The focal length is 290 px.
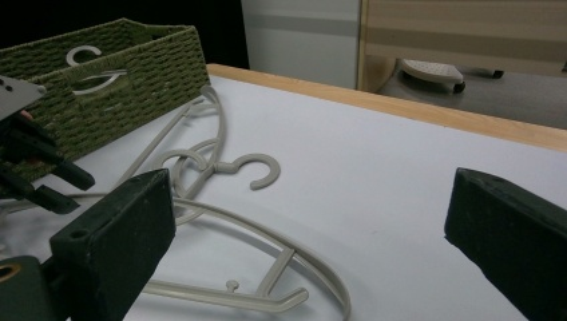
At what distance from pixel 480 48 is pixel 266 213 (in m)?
1.288

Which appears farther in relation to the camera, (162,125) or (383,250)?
(162,125)

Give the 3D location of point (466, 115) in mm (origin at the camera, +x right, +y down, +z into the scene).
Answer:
(277, -67, 437)

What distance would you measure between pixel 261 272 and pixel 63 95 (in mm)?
362

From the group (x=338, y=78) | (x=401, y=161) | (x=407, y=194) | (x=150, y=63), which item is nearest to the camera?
(x=407, y=194)

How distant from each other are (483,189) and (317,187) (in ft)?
0.825

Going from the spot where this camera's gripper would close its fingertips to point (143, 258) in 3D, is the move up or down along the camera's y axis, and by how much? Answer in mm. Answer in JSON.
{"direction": "down", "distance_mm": 19}

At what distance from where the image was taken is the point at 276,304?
21.7cm

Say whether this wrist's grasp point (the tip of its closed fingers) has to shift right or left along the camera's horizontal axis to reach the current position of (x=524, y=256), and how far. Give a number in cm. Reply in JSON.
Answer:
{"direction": "right", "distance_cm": 4.9}

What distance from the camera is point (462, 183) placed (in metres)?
0.086

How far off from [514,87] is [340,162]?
71.66 inches

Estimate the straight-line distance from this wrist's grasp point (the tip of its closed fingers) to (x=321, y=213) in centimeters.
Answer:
19.5

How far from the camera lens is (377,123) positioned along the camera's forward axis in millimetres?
420

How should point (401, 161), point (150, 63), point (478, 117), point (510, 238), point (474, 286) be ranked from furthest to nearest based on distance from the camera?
point (150, 63) > point (478, 117) > point (401, 161) > point (474, 286) > point (510, 238)

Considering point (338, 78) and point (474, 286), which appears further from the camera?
point (338, 78)

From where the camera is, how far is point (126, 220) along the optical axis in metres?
0.067

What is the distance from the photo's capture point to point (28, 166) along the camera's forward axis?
380 millimetres

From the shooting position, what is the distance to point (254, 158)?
0.378 metres

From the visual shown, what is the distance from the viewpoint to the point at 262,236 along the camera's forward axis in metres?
0.281

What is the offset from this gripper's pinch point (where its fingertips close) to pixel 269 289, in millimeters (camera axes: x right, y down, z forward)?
(-20, 100, 126)

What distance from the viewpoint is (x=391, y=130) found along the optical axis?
40.4 cm

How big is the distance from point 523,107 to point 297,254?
1750 mm

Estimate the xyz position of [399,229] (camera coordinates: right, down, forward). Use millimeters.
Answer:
(110, 65, 274)

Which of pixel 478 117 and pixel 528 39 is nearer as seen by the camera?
pixel 478 117

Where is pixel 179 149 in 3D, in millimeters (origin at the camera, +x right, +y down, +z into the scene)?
(-140, -15, 394)

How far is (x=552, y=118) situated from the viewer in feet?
4.493

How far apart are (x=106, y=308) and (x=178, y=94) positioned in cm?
51.3
